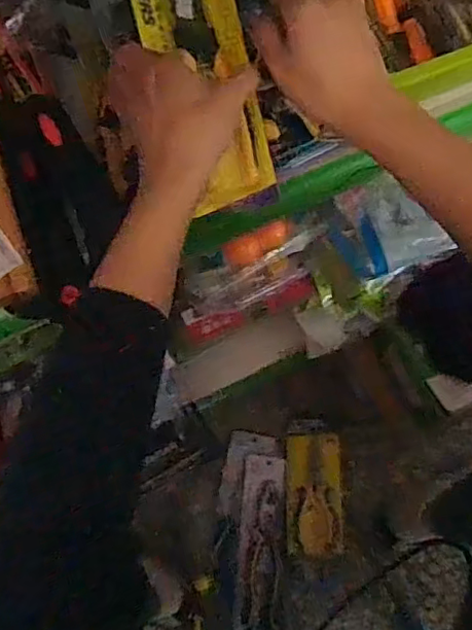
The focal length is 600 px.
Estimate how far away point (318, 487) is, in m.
0.875
